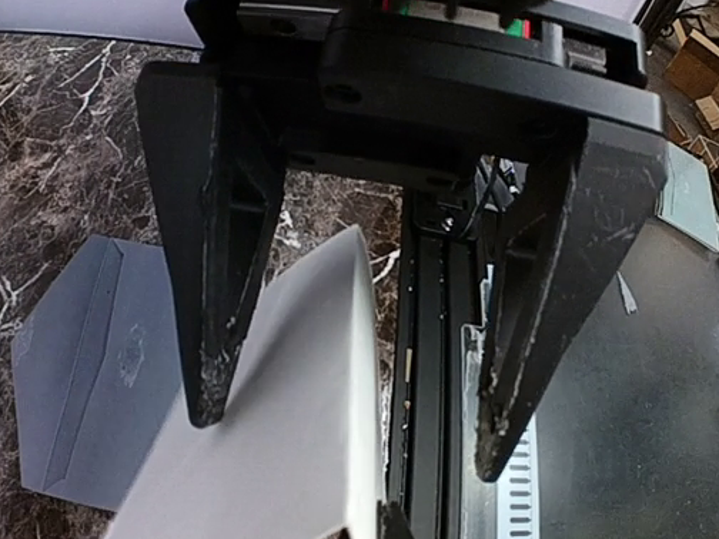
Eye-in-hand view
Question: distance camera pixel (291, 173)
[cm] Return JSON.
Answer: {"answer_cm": 48.3}

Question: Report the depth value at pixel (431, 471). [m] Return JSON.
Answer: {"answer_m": 0.346}

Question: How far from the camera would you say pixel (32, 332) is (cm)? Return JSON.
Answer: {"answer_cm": 32.1}

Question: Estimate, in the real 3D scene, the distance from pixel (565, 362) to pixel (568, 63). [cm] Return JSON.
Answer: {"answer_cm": 38.6}

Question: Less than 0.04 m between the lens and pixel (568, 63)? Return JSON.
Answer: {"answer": false}

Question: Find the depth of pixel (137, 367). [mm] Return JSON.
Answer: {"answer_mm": 334}

